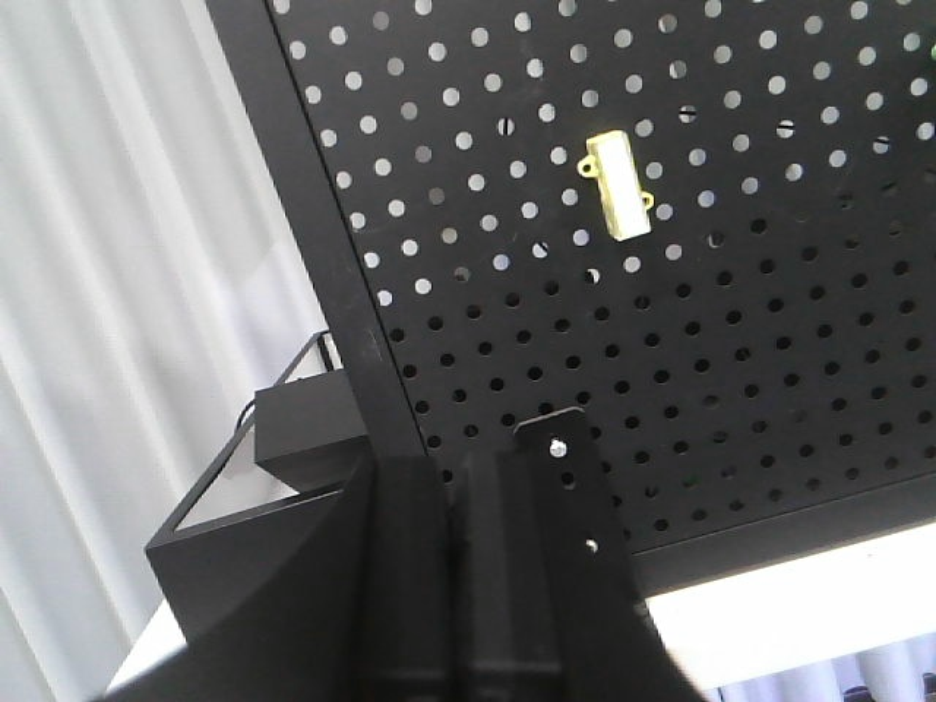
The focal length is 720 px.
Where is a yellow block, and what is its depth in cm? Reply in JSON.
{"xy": [617, 186], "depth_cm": 25.2}
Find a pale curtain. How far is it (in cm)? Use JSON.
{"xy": [116, 293], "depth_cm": 100.2}
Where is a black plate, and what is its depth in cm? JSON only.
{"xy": [566, 484], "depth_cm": 29.7}
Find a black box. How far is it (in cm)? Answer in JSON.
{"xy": [304, 424], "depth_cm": 35.0}
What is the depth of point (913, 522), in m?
0.301
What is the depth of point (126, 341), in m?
1.008
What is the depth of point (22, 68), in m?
0.954
